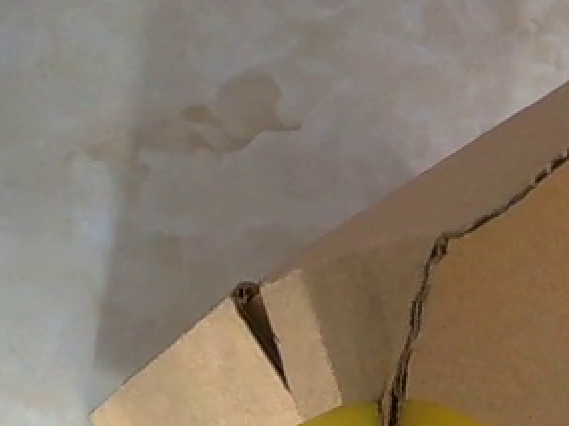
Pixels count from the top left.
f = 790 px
> What distance is the point at 116,204 from the camera at? (in cm) A rough figure will do.
27 cm
> How far into the scene is the point at 432,407, counting from the camera? (in cm) A rough figure will do.
9 cm
> Is the point at 176,337 at a shallower depth than the point at 520,100? (yes/no)
yes
> how far apart the point at 432,407 and the point at 116,204
(in cm) A rough figure will do.
19 cm
> What's the depth to the point at 36,82? (in cm) A rough figure will do.
26 cm
> Could you estimate how far the point at 309,76 is from the camera? (in cm) A rough figure will do.
31 cm
